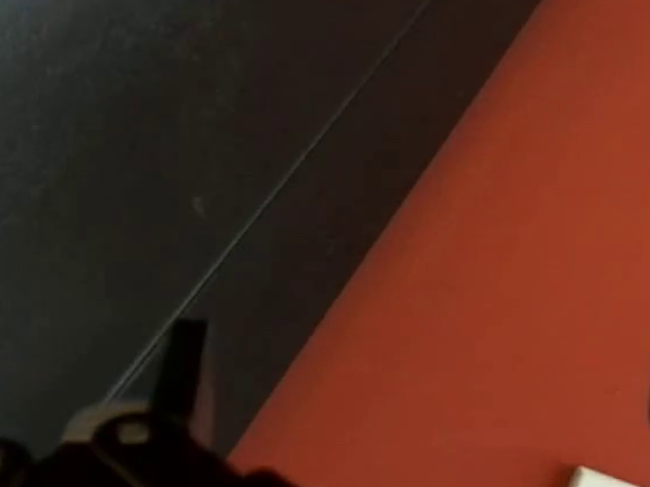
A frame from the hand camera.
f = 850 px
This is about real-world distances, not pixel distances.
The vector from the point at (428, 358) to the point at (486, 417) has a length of 4.1cm.
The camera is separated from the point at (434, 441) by 37.2cm.
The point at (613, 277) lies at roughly 40.1cm from the camera.
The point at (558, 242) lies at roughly 42.1cm from the camera.
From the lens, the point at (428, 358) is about 39.9cm away.
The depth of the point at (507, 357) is 39.0cm.
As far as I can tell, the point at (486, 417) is 37.3cm from the camera.
